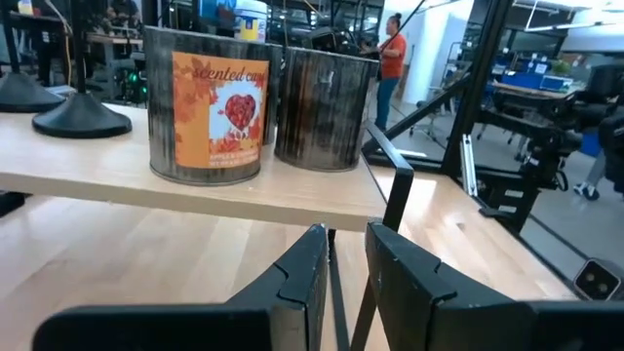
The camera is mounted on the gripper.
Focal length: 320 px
Q1. Quick one: fingertip distance to the matte-black disc-based candle stick holder near (81,120)?
a. 8.6 centimeters
b. 24.7 centimeters
c. 12.3 centimeters
d. 17.4 centimeters
A1. b

